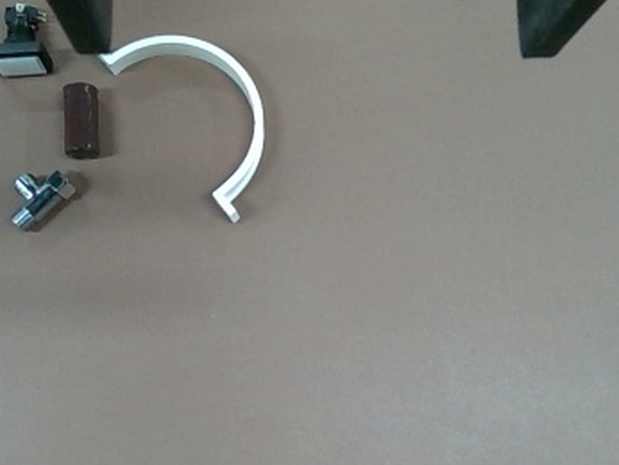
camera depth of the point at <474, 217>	616 millimetres
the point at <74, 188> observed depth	605 millimetres
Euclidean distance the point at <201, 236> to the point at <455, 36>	294 millimetres
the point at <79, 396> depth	570 millimetres
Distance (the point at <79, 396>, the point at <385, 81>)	385 millimetres
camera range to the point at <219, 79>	631 millimetres
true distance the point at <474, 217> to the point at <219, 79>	258 millimetres
